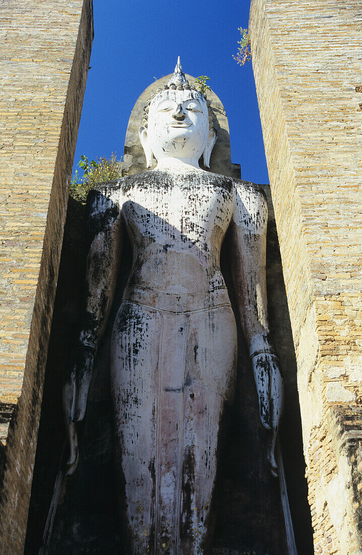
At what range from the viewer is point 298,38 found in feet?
20.7

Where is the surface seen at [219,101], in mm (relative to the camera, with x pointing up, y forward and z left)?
(2432, 8555, -525)

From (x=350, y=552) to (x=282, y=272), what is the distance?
11.0 feet

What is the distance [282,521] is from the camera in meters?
4.89

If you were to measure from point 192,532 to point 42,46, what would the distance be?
477 centimetres

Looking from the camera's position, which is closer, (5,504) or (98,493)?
(5,504)

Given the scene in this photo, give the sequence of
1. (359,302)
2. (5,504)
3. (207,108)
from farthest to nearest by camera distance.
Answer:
(207,108), (359,302), (5,504)

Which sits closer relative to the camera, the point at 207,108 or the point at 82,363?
the point at 82,363

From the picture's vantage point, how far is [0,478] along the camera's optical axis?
3.66 m

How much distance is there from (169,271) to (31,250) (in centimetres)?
135

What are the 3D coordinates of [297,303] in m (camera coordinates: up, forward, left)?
(-0.21, 5.07, -0.95)

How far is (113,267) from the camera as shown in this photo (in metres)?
5.93

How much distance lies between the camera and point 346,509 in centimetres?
373

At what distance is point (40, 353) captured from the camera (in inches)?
185

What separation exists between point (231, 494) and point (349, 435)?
161 centimetres

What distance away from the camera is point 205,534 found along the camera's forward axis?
4586 mm

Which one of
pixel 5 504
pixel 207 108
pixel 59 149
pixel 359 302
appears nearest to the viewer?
pixel 5 504

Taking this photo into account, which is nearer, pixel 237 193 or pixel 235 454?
pixel 235 454

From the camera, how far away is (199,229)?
583cm

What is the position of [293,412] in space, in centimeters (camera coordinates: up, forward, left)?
(-121, 554, -100)

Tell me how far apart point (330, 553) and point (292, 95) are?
155 inches

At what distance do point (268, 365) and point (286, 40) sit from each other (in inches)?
131

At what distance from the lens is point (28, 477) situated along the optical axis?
14.1 feet
